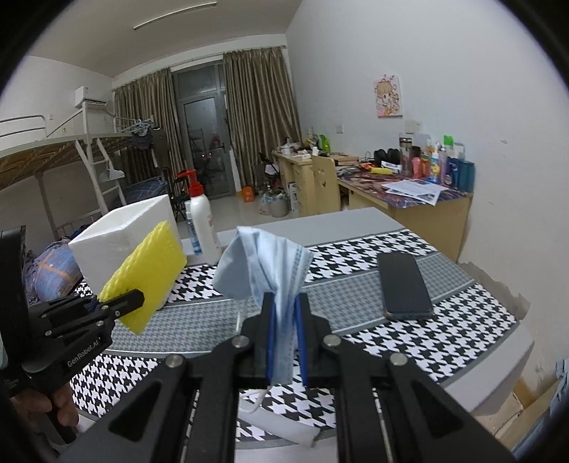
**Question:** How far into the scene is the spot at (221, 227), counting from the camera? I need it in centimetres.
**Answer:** 268.8 centimetres

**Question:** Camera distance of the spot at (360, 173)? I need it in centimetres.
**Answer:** 109.7 centimetres

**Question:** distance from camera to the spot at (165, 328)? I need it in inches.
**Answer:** 11.5 inches

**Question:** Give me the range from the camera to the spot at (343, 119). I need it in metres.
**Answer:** 1.921 metres

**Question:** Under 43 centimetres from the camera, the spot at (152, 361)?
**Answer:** Yes

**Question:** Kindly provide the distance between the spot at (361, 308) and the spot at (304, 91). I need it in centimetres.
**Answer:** 344.6 centimetres

